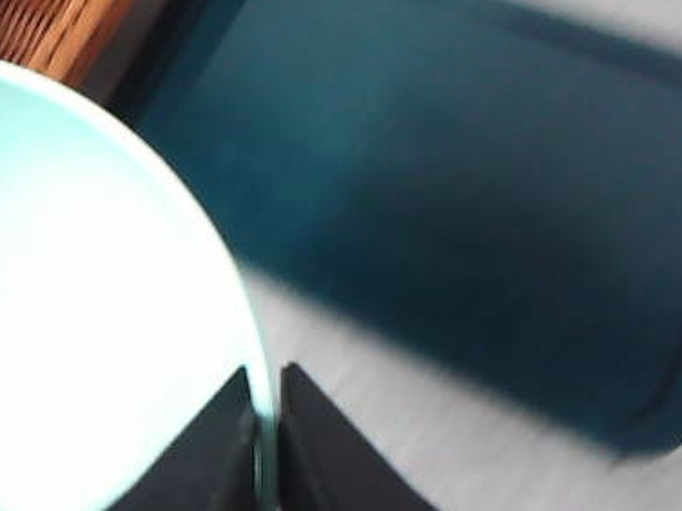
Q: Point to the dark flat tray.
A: (487, 202)
